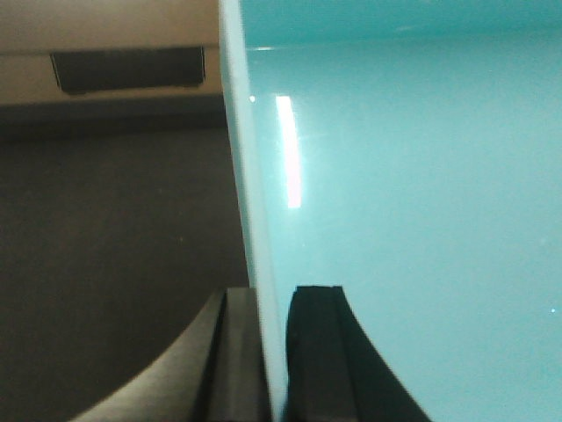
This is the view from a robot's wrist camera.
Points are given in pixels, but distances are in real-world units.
(1) Find the distance between point 78,56 and point 422,215.
Solution: 67.0 centimeters.
(2) depth from camera for the tan cardboard box at 105,26
If it isn't there, say skip.
Solution: 69.2 centimeters.
(3) Camera-to-blue bin at 422,219 range? If it isn't there, say skip.
Solution: 20.7 centimeters.
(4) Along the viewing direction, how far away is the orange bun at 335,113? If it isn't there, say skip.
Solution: skip
